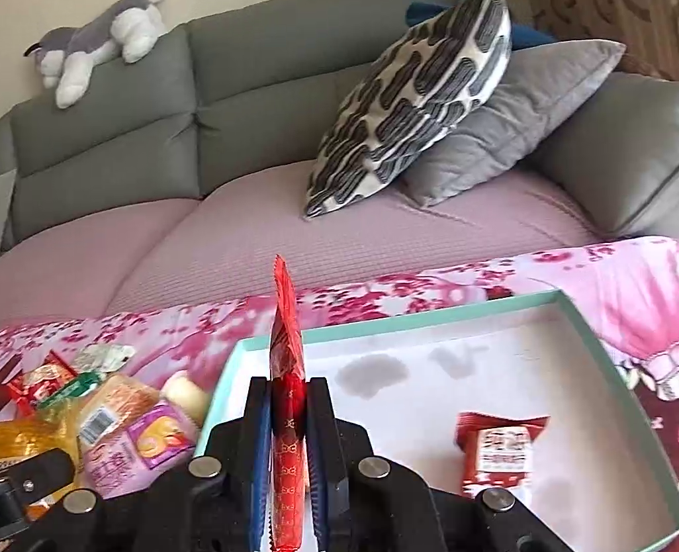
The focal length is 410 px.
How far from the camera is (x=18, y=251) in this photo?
36.25 inches

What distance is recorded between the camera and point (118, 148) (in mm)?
1017

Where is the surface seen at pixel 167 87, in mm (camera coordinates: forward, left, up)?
(1008, 480, 552)

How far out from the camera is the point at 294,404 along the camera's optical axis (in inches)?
4.08

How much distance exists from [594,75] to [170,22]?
1.254 meters

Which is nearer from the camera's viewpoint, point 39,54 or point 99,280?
point 99,280

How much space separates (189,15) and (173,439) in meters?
1.334

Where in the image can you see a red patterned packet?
[285,338]

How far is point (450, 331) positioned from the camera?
337 mm

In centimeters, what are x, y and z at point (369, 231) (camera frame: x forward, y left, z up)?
(52.9, -4.0, 5.7)

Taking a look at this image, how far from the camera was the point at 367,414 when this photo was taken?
11.38 inches

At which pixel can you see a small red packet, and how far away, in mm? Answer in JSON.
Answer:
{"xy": [500, 451], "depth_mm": 211}

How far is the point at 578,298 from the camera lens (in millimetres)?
342

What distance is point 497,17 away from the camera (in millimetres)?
390

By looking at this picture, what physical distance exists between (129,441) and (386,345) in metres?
0.221

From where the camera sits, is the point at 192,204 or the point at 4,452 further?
the point at 192,204

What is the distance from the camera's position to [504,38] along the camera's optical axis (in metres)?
0.422

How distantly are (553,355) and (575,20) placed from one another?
1.127 meters

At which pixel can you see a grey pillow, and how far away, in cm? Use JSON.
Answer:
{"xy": [514, 114], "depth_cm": 50.6}

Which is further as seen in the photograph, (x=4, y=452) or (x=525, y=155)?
(x=525, y=155)

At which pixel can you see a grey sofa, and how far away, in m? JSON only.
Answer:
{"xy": [275, 79], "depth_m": 0.978}

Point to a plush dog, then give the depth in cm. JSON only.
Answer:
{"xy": [102, 47], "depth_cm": 100.5}

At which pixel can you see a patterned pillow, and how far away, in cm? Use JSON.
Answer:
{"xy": [415, 99], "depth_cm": 48.1}
